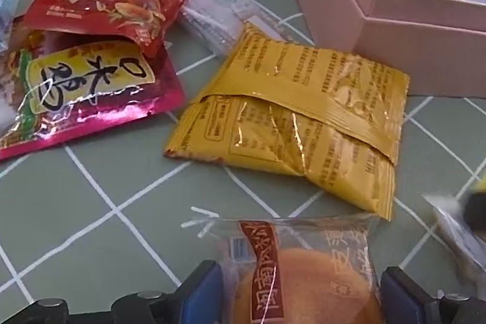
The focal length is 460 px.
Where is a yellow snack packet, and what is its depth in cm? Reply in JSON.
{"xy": [318, 114], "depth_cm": 19.2}
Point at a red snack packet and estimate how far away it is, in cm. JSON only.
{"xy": [135, 4], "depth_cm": 20.5}
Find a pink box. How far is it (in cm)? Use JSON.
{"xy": [457, 49], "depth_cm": 23.1}
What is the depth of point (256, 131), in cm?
19.0
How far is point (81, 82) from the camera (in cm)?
19.0
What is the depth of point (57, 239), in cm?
16.0
